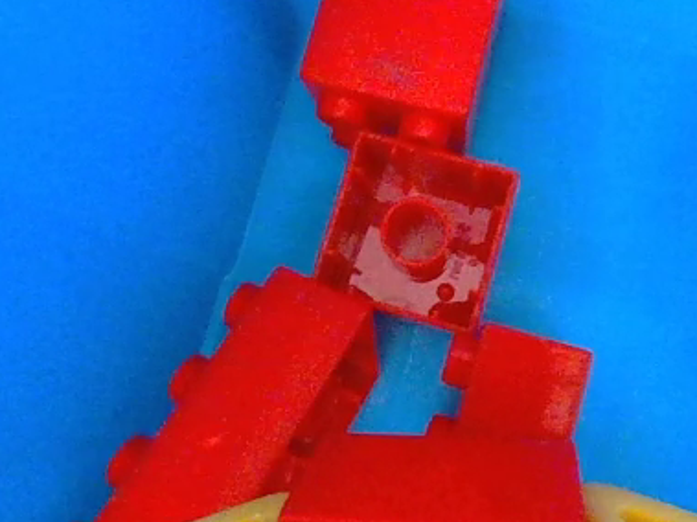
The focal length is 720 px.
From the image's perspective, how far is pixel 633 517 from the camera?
0.257 feet

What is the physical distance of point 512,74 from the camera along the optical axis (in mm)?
157

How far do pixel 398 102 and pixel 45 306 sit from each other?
6.6 centimetres

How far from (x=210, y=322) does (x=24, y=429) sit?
0.174 ft

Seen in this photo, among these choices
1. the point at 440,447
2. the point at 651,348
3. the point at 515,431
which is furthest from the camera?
the point at 651,348

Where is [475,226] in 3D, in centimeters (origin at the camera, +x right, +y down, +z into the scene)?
(2.5, -0.7, 13.9)

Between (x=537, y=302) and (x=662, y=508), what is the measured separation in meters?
0.07

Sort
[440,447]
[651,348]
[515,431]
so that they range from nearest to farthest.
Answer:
1. [440,447]
2. [515,431]
3. [651,348]

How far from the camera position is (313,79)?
131mm

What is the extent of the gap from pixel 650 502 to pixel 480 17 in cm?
8.8

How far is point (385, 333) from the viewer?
155 millimetres

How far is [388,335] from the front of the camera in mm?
155

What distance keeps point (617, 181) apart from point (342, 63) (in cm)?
6.6

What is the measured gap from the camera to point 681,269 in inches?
5.78

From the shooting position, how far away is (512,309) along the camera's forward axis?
0.15 metres

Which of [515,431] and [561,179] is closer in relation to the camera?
[515,431]

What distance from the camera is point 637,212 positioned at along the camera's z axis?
0.15 meters

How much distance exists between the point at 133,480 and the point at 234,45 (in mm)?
77

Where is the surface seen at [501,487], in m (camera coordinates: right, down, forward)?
(0.017, 0.026, 0.080)

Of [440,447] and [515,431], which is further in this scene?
[515,431]

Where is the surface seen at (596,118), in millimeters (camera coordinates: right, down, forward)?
(55, -32, 153)

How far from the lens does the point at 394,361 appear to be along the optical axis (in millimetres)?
154

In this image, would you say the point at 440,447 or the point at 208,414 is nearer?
the point at 440,447
